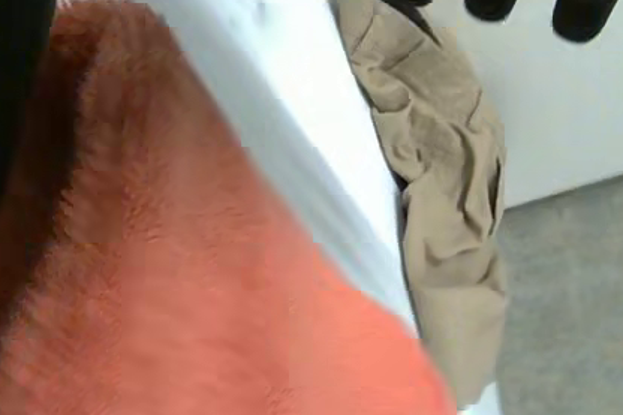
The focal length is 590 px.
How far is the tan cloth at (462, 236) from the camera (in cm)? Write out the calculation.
Real span ≈ 35.2 cm
Edges: (405, 17), (495, 359)
Span in pixels = √((495 - 405)² + (359 - 17)²) = 354 px
Distance from the camera = focal length × real span / span in pixels = 590 × 35.2 / 354 = 58.7 cm
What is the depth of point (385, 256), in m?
0.449
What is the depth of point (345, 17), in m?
0.507
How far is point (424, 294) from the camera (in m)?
0.462
